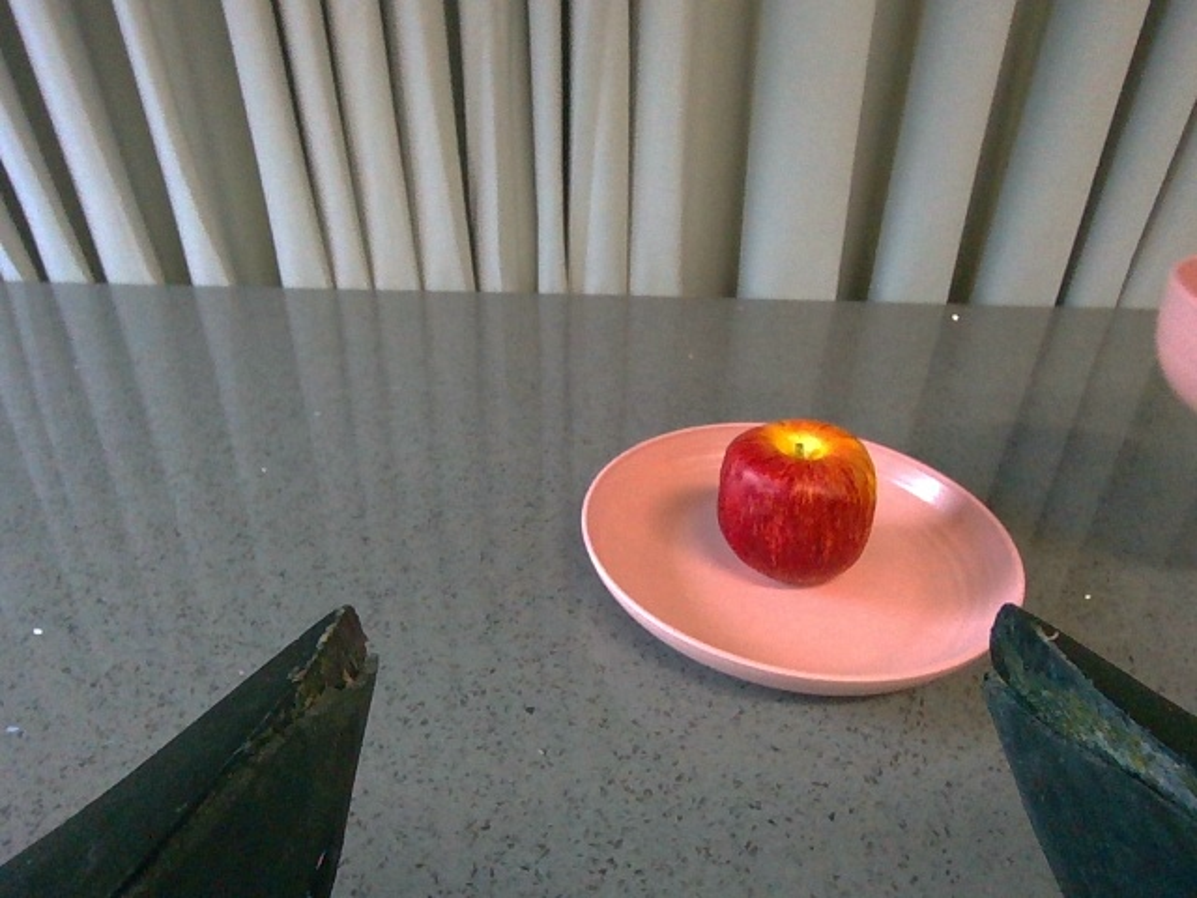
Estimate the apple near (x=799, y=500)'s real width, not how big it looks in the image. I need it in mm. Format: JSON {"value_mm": 65}
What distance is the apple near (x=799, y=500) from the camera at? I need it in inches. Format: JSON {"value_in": 11.8}
